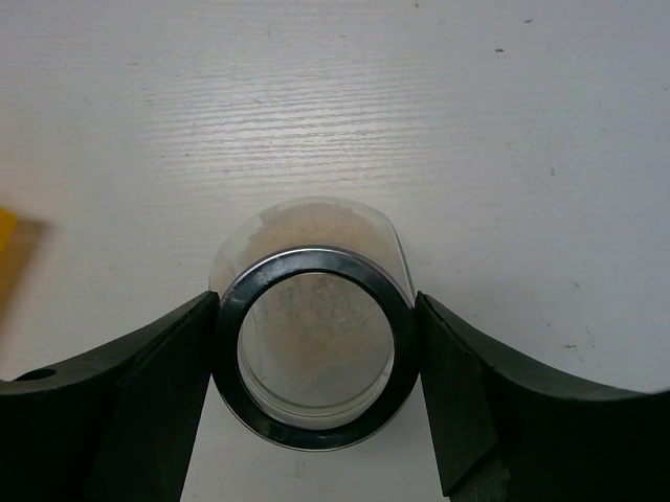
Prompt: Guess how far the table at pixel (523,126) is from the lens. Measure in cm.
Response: 22.8

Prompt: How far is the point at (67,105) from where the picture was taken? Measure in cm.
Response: 22.8

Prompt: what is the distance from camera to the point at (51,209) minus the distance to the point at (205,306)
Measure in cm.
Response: 10.4

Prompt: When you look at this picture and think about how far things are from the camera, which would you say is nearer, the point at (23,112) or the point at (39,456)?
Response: point at (39,456)

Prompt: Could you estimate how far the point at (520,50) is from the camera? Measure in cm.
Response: 22.4

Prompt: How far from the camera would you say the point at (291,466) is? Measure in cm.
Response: 24.9

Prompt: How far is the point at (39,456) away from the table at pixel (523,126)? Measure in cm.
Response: 24.8

